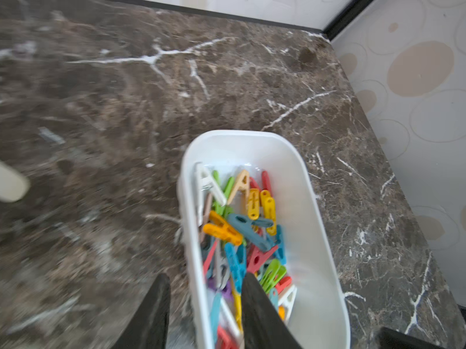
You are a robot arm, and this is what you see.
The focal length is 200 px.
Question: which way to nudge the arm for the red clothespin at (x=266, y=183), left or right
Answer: Right.

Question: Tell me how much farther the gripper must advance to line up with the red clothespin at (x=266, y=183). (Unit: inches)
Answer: It's 7.4 inches.

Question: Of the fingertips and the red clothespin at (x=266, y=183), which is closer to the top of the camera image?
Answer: The red clothespin at (x=266, y=183) is closer to the top edge than the fingertips.

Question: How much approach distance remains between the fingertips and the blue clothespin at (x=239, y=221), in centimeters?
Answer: 12.7 centimeters more.

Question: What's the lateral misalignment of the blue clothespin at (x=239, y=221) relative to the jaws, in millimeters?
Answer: 42 millimeters right, roughly.

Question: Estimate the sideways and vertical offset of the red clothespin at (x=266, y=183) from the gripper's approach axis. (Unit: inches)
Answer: You'd move 3.6 inches right and 2.2 inches down.

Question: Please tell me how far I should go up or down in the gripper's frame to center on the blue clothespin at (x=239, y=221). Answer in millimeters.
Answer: Go 69 millimeters down.

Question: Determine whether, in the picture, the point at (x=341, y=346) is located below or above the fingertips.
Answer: In the picture, the point at (x=341, y=346) is below the fingertips.

